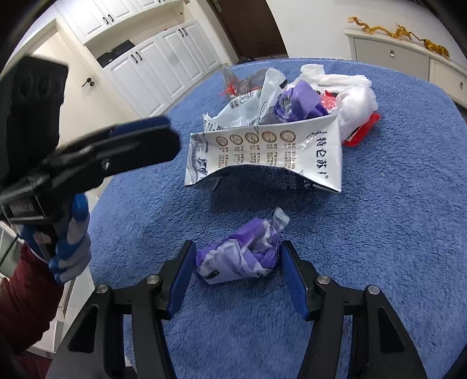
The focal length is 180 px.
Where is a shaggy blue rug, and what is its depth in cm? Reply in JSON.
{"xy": [368, 226], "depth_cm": 10.3}
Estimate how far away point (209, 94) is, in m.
0.341
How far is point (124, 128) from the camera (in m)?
0.126
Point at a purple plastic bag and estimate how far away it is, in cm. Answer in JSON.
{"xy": [247, 253], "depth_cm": 10.4}
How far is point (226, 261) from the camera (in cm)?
10.3
